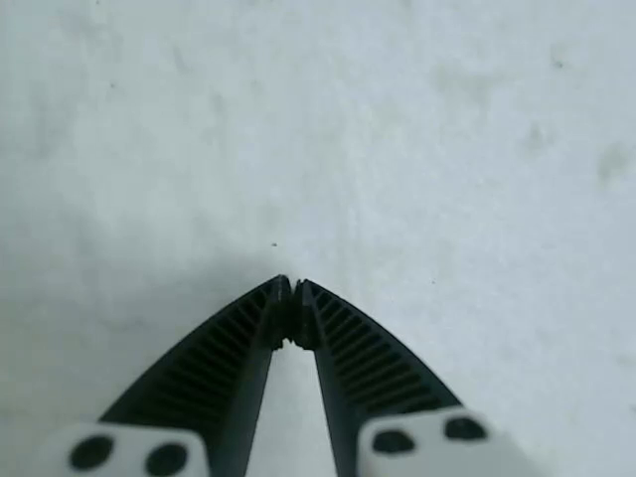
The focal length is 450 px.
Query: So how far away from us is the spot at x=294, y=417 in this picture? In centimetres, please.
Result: Around 13.1cm.
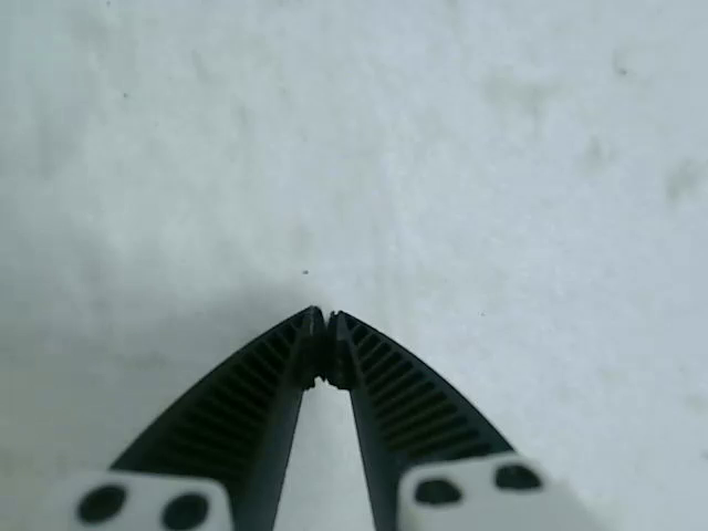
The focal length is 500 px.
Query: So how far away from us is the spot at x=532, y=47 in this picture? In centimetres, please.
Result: Around 14.4cm.
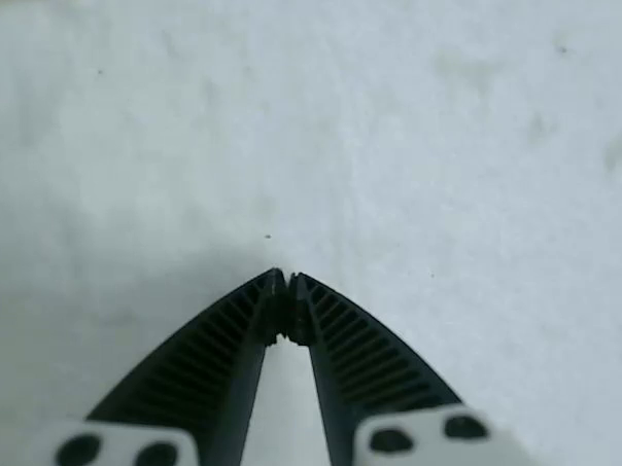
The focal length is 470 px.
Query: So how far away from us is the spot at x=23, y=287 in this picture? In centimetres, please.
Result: Around 12.0cm.
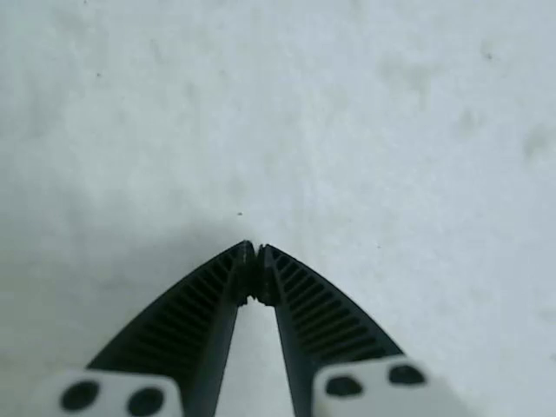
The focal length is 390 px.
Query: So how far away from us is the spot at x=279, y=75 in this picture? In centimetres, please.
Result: Around 13.5cm.
